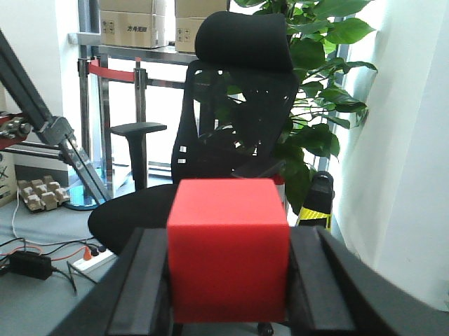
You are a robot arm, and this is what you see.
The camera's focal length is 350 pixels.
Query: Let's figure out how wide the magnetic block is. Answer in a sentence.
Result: I'd put it at 3.1 centimeters.
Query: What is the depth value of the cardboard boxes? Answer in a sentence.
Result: It's 168.4 centimeters away.
